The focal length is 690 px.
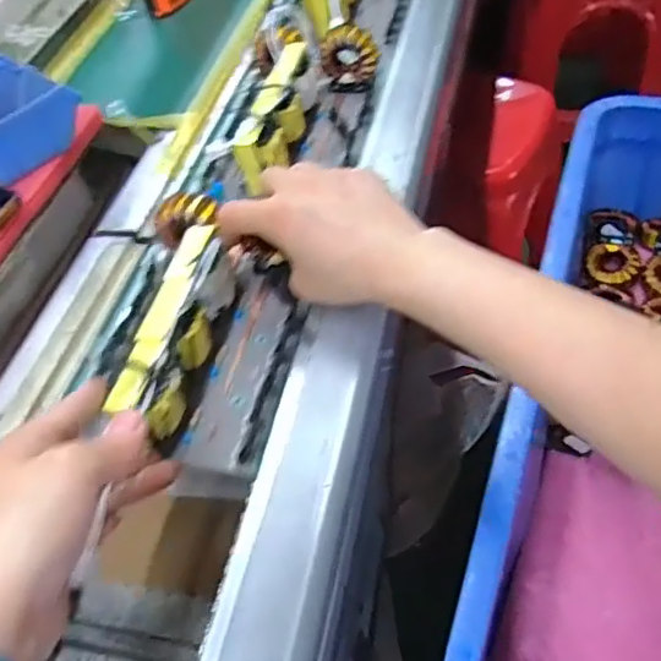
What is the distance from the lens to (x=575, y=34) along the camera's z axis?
1.987m

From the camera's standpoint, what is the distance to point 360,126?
56.3 centimetres

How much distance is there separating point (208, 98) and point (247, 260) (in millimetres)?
210

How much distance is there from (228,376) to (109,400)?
0.083 meters

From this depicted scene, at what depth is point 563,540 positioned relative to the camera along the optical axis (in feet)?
1.752

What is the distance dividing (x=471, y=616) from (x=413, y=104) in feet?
1.310

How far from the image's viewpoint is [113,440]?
0.288 metres

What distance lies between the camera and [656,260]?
2.169 ft

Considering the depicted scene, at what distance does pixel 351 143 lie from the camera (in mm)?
546

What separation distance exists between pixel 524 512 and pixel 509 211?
1.912 ft

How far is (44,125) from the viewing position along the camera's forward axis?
52.7 centimetres

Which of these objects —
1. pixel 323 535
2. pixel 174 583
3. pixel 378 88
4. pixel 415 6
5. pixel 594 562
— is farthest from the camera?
pixel 415 6

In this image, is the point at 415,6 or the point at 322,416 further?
the point at 415,6

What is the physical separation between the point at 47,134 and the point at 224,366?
0.257 m

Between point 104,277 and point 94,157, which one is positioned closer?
point 104,277

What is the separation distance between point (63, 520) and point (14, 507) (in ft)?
0.063

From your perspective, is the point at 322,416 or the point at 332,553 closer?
the point at 332,553

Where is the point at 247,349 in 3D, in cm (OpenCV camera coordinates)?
(-5.2, 1.2, 43.2)

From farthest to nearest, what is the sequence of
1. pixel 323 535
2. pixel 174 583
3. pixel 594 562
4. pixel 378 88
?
pixel 378 88 > pixel 594 562 > pixel 174 583 > pixel 323 535

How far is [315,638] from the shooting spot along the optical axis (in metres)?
0.312

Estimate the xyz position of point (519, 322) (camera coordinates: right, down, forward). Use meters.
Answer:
(0.086, -0.004, 0.313)

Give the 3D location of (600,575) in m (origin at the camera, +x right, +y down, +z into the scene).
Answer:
(0.204, 0.185, 0.518)

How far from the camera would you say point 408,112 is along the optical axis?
565 mm
